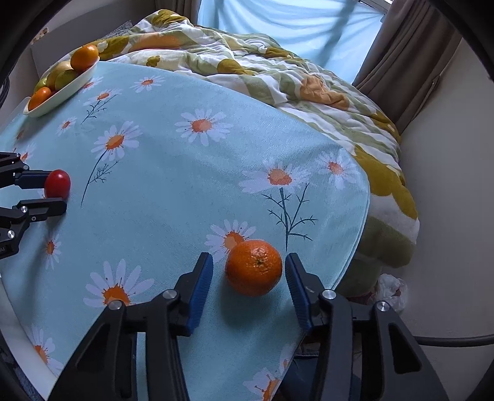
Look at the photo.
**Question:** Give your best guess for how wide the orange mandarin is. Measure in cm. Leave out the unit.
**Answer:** 3.4

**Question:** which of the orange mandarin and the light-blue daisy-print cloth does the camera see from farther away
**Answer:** light-blue daisy-print cloth

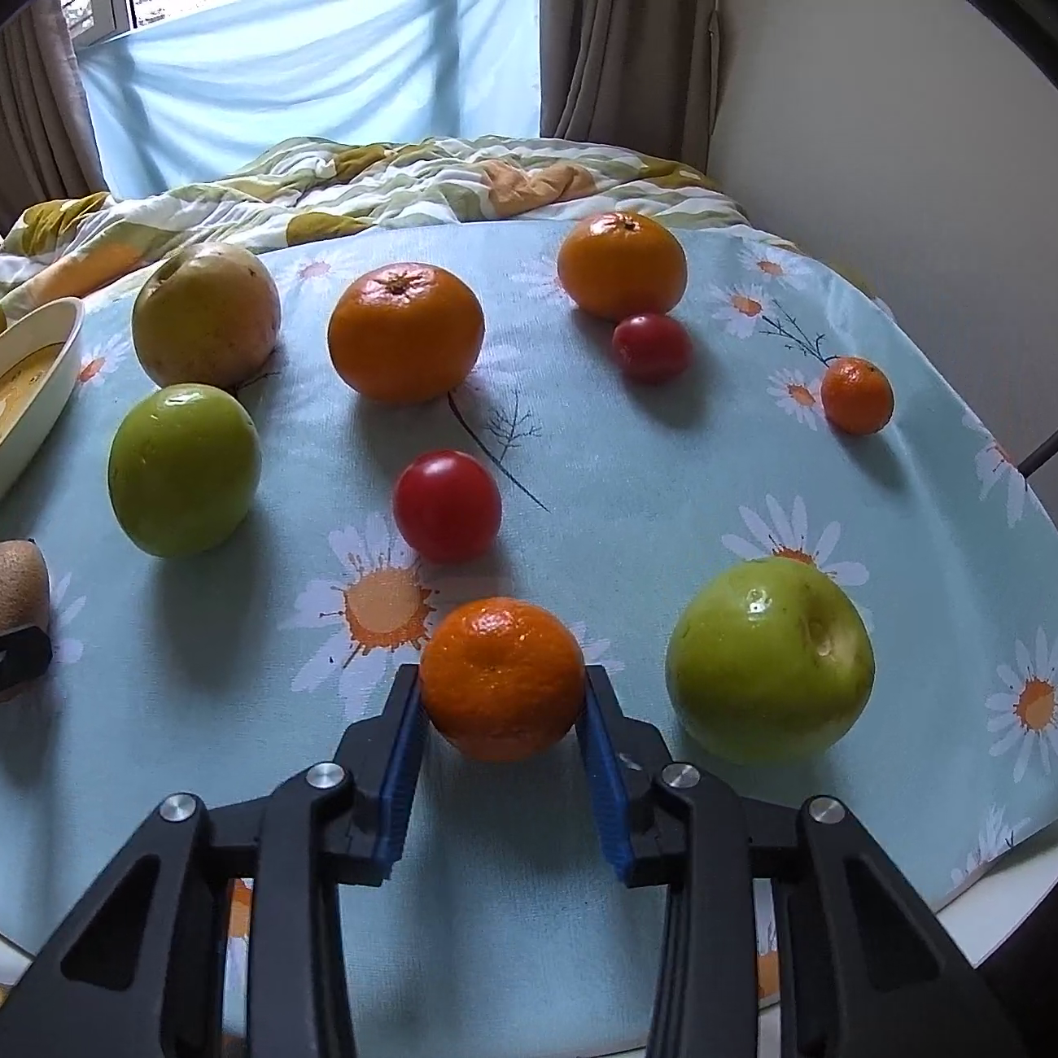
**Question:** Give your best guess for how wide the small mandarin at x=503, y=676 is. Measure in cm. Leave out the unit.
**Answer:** 3.5

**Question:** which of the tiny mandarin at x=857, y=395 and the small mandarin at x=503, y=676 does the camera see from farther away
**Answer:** tiny mandarin

